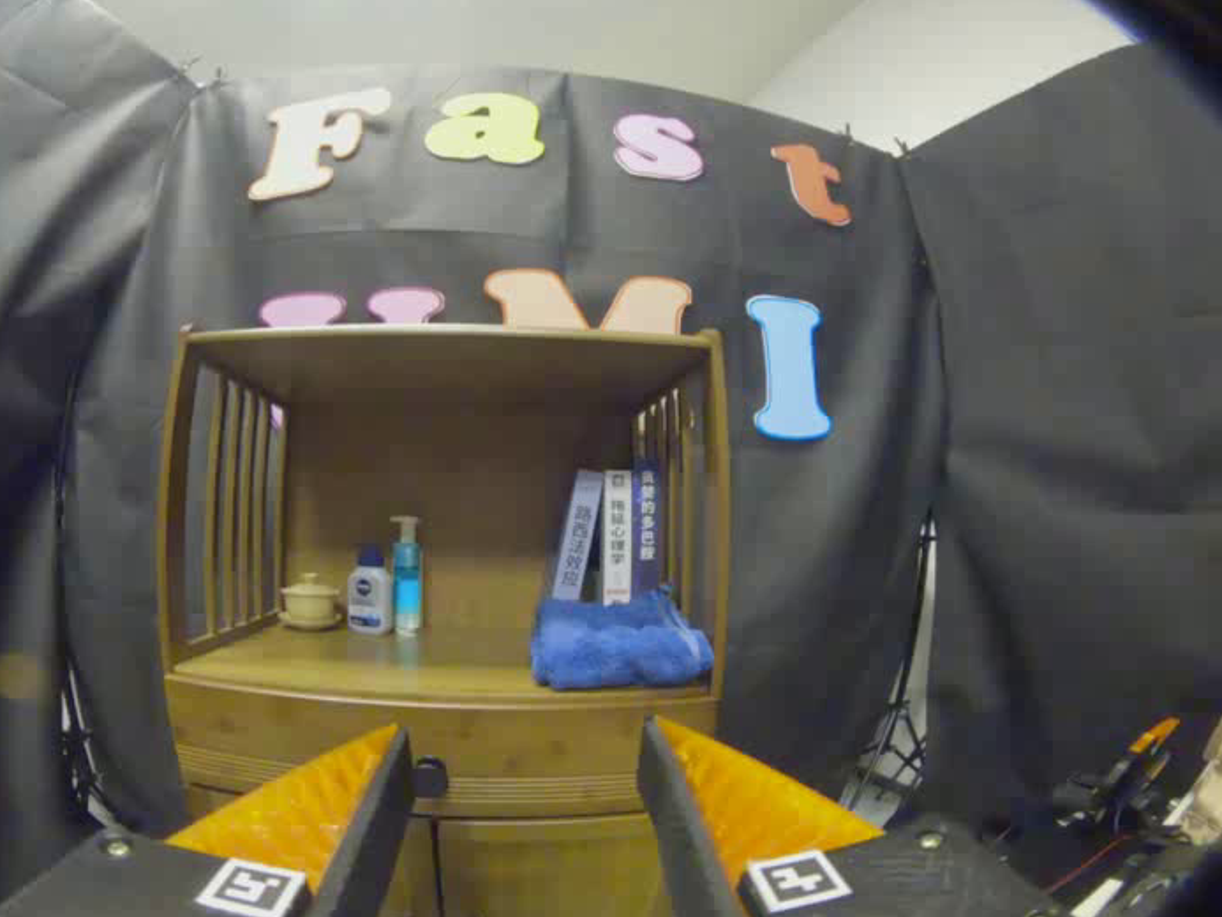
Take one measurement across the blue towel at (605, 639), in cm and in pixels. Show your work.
Physical size ≈ 16.8 cm
Edges: (530, 643), (705, 635)
Size in pixels = √((705 - 530)² + (643 - 635)²) = 175 px
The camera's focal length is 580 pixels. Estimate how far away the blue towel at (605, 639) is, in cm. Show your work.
Distance = focal length · physical size / size in pixels = 580 · 16.8 / 175 = 55.7 cm
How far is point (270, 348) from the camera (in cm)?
56.3
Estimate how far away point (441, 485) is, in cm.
87.3
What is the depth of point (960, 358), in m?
0.955
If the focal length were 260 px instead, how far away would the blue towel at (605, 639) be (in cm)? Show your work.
Distance = focal length · physical size / size in pixels = 260 · 16.8 / 175 = 25.0 cm
